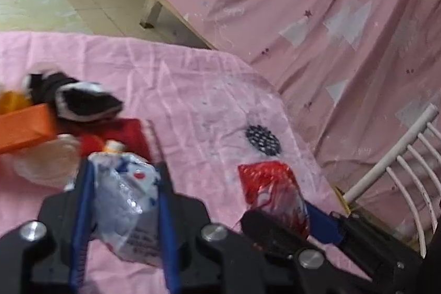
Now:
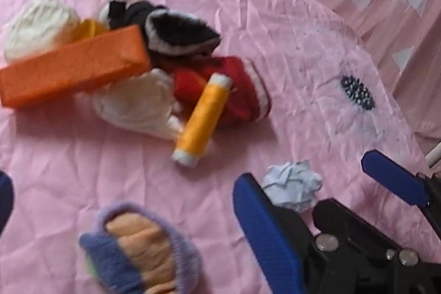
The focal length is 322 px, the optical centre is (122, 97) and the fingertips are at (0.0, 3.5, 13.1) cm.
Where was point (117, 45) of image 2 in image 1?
[30, 119]
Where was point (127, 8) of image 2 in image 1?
[44, 79]
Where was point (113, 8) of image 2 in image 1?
[33, 79]
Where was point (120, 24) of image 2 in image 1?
[36, 97]
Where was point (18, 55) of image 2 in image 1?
out of view
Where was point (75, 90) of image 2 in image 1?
out of view
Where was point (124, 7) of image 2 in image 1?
[41, 78]
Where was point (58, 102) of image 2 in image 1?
out of view
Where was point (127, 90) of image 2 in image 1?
[39, 153]
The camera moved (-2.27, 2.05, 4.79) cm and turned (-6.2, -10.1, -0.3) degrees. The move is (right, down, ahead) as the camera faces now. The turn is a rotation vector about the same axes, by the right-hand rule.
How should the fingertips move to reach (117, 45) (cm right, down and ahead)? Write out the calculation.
In image 1: (30, 119)
Lens distortion: small
With the camera's turn undone = (30, 119) rotated by (6.2, 10.1, 0.3) degrees = (89, 84)
Shift in y = 84 - 45 = 39 px
Pixels from centre = 84 - 97 = -13 px
Depth = (focal length * move down - pixels from centre * move ahead) / shift = (322 * 2.05 - (-13) * 4.79) / 39 = (660.1 - (-62.27)) / 39 = 722.37 / 39 = 18.5 cm
Right of the camera = (x - centre x) * depth / focal length = (117 - 122) * 18.5 / 322 = -0.3 cm
Down from the camera = (y - centre y) * depth / focal length = (45 - 97) * 18.5 / 322 = -3.0 cm
From the fingertips = (right, down, depth) - fingertips = (-0.3, -3.0, 18.5) - (0.0, 3.5, 13.1) = (-0.3, -6.5, 5.4) cm
Between the fingers? no
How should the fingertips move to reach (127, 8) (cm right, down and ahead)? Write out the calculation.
In image 1: (44, 79)
Lens distortion: too large to triangulate
Estimated depth ~ 23.1 cm
Right of the camera ~ 0.3 cm
Down from the camera ~ -6.6 cm
From the fingertips = (right, down, depth) - fingertips = (0.3, -6.6, 23.1) - (0.0, 3.5, 13.1) = (0.3, -10.1, 10.0) cm
Between the fingers? no
